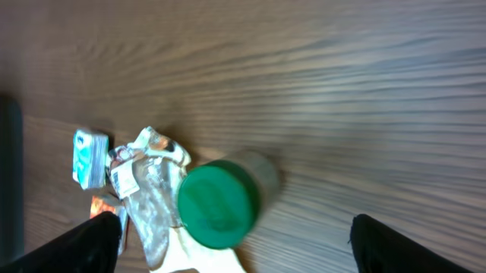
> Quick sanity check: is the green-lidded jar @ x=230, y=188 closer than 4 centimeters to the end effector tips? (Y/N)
N
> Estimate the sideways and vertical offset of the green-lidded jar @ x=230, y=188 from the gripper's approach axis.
left: 0.8 centimeters / down: 3.8 centimeters
